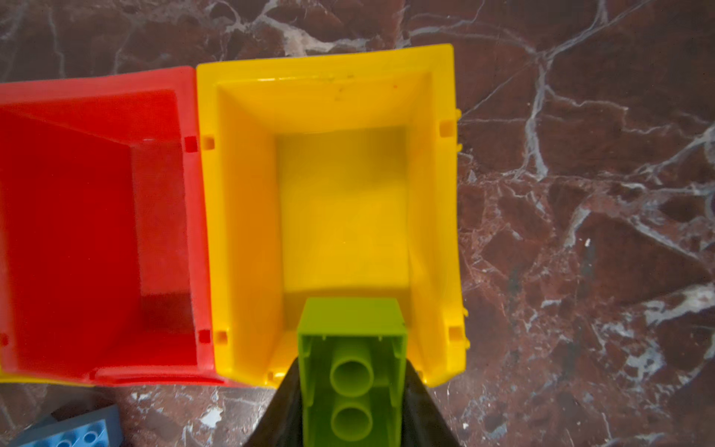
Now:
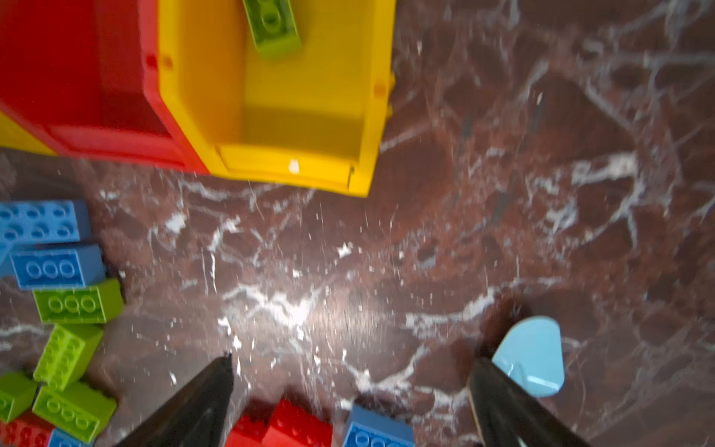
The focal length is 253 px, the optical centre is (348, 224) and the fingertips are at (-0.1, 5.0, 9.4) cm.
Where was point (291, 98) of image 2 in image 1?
[329, 277]
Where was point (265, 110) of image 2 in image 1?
[305, 293]
